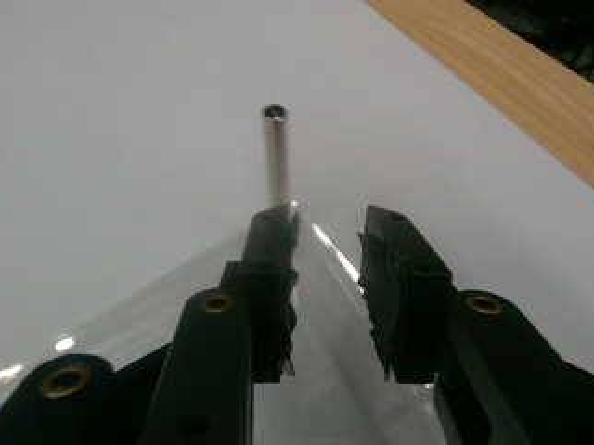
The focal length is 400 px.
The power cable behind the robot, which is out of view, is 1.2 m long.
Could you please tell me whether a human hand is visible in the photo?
No, none is visible.
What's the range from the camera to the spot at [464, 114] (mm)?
197
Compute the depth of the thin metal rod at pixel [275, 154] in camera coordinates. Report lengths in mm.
180
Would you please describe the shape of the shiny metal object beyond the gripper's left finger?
It is a slender, straight cylinder with a round end.
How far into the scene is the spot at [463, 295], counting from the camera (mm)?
74
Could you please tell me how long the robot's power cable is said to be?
The power cable is said to be 1.2 m long.
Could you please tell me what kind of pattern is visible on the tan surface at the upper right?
Wood grain
